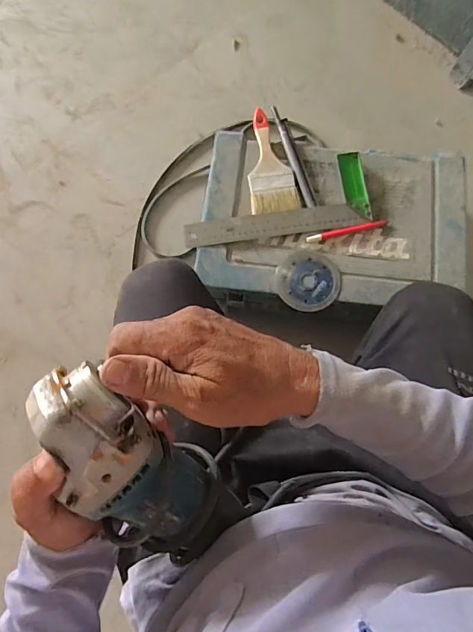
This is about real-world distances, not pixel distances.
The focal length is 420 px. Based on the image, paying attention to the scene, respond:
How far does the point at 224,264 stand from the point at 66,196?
1.259 ft

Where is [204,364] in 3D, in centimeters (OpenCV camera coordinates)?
(-1.9, 2.8, 24.8)

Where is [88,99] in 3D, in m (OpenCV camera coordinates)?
(-0.312, -0.454, 0.887)

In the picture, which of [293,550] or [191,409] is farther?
[293,550]

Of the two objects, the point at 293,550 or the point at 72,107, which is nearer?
the point at 293,550

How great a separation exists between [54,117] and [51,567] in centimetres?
86.6

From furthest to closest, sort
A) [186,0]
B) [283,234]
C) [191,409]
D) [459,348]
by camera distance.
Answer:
[186,0] > [283,234] > [459,348] > [191,409]

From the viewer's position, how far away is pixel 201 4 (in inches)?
36.55

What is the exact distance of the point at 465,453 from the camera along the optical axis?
0.274 m

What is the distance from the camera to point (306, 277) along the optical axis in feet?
2.170

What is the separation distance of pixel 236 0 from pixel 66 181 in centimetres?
54.7

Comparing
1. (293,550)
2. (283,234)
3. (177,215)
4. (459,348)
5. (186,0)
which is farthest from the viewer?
(186,0)

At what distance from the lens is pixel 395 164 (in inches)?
27.69

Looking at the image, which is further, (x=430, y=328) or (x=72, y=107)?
(x=72, y=107)

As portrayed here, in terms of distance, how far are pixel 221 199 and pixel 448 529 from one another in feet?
1.783

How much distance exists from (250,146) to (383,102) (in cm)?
34.9

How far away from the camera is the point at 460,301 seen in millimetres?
555

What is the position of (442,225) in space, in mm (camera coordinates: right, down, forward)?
(331, -146, 678)

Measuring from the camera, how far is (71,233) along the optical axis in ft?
2.659

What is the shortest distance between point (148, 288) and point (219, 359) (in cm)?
27.8

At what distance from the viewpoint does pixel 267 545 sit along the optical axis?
0.970ft

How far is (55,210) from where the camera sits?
2.701 ft

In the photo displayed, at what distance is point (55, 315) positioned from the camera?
30.18 inches
